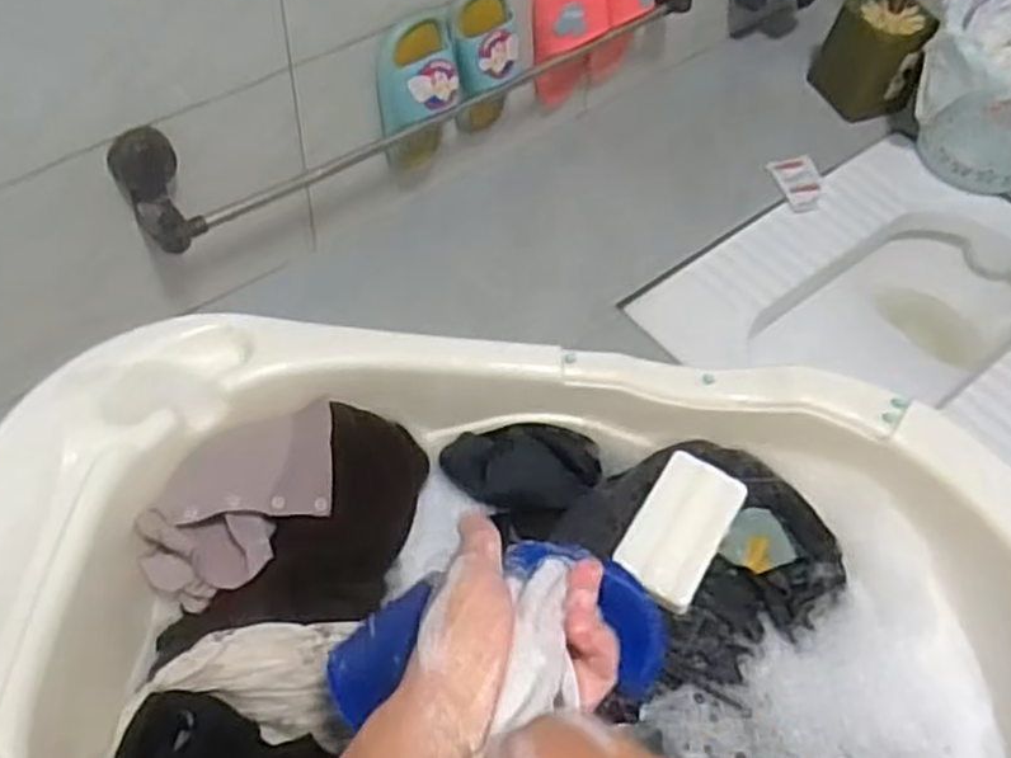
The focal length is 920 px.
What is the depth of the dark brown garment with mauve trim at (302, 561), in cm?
74.3
